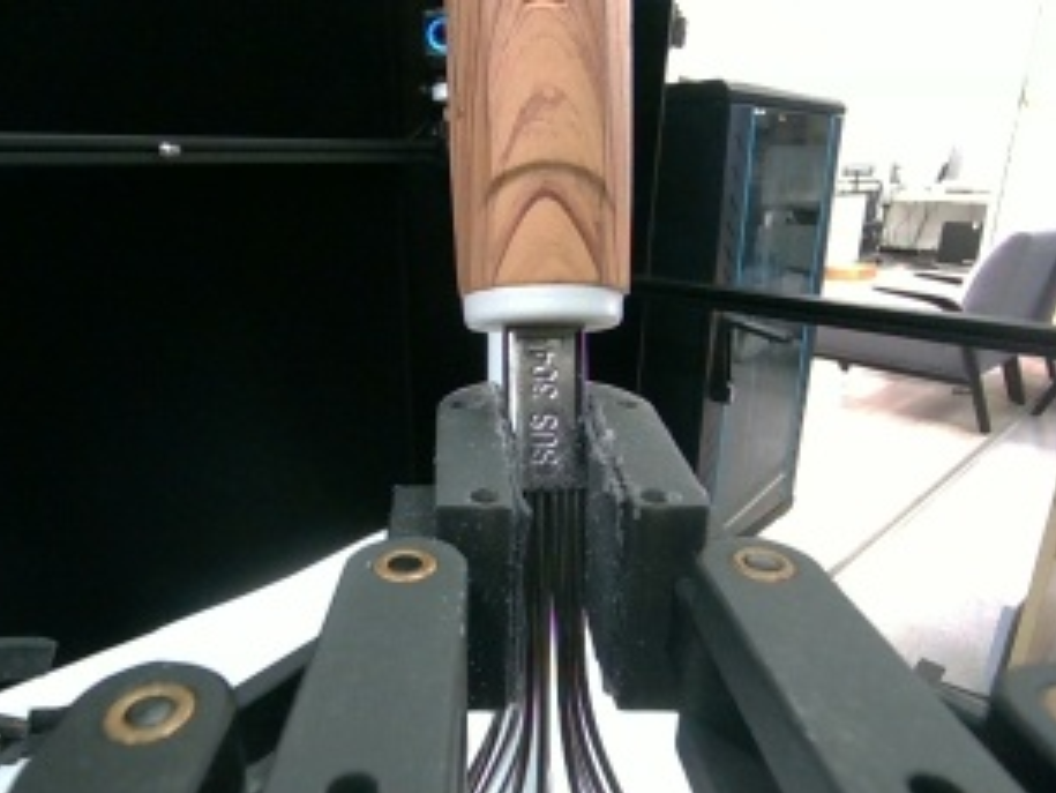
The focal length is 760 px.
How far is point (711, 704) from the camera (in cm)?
7.4
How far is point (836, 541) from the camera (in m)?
2.182
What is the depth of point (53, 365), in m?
1.082
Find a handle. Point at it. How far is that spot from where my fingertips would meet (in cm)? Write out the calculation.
Where the fingertips would meet: at (539, 458), depth ≈ 11.2 cm
Handle: at (538, 50), depth ≈ 9.0 cm
Forward = object depth - fingertip depth = 9.0 - 11.2 = -2.2 cm
Right of the fingertips ≈ -0.2 cm
Down from the fingertips ≈ -5.0 cm
Straight-line distance = √(forward² + right² + down²) = √((-2.2)² + (-0.2)² + (-5.0)²) = 5.5 cm
